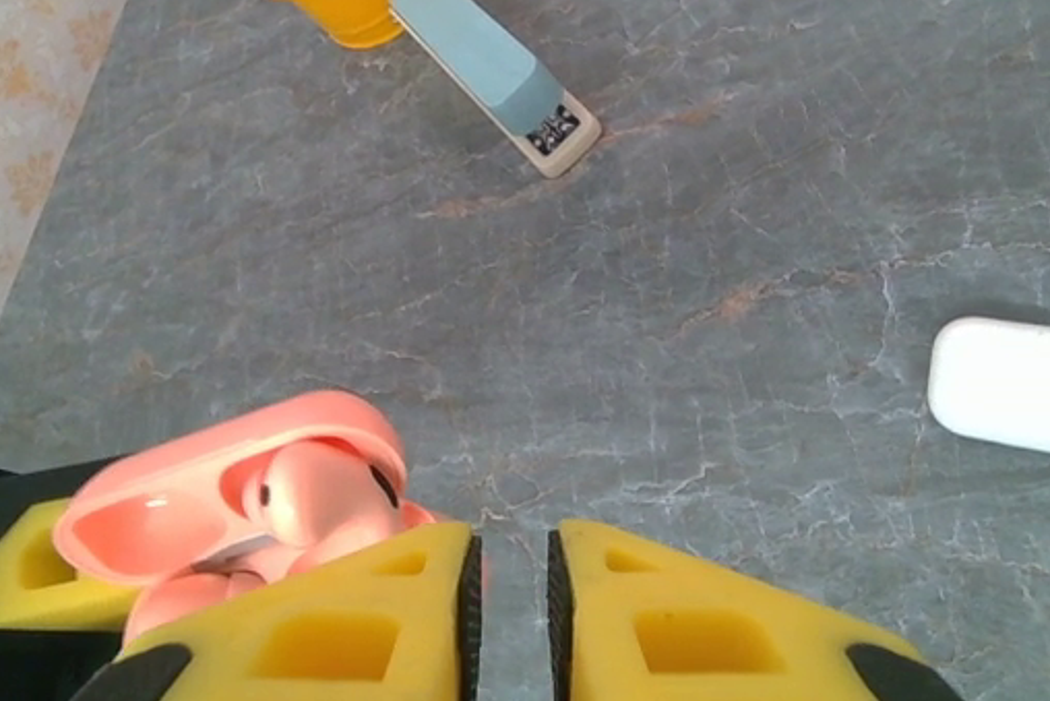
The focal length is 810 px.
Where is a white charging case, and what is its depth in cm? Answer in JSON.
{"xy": [1028, 383], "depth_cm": 28.3}
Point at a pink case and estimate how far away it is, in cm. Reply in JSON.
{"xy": [195, 486], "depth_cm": 12.4}
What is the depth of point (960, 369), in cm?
29.5
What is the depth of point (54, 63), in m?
0.701
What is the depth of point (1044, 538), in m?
0.283
